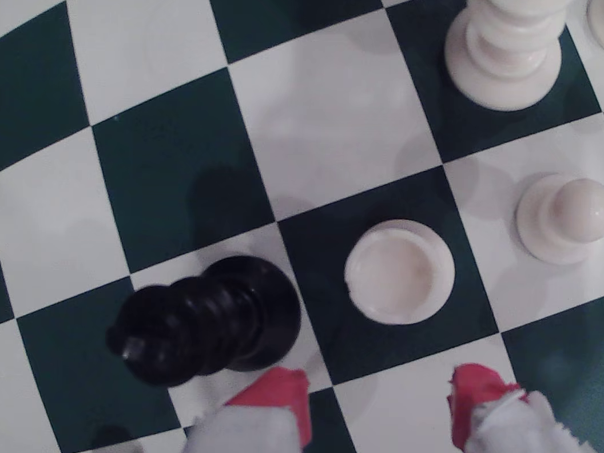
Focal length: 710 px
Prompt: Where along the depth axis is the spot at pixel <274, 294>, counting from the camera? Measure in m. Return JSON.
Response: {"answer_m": 0.145}

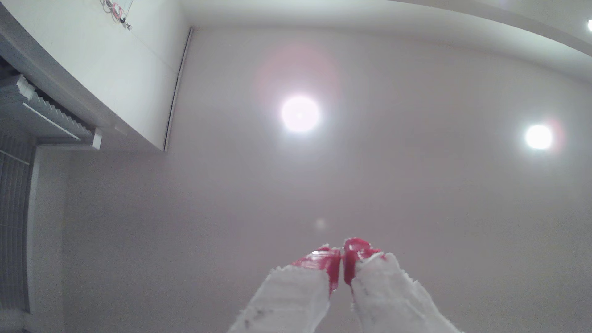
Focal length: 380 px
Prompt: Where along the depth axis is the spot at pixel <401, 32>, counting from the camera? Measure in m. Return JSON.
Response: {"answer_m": 1.014}

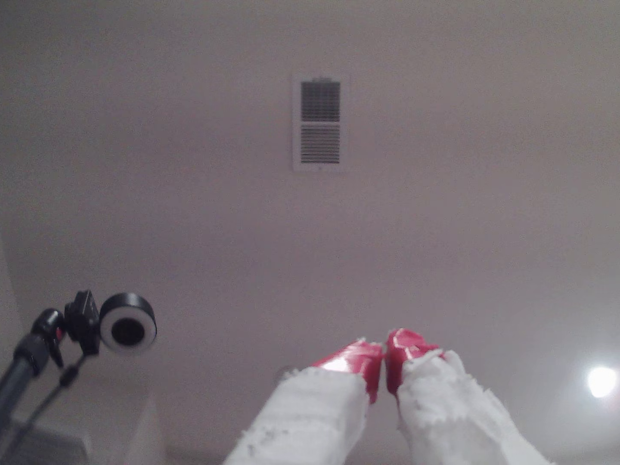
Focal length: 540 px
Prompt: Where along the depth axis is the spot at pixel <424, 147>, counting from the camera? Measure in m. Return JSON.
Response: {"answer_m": 1.011}

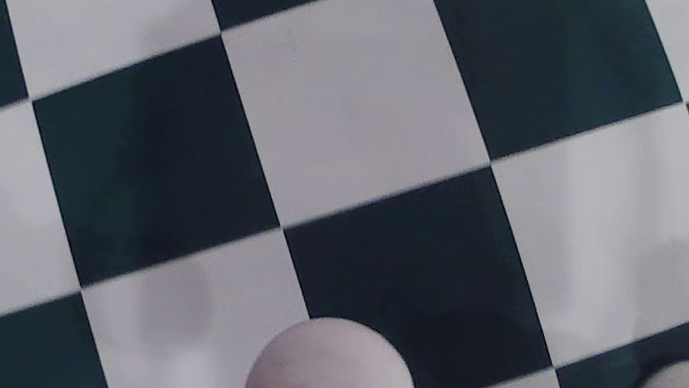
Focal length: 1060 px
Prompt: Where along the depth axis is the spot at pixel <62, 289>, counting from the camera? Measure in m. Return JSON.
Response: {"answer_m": 0.181}

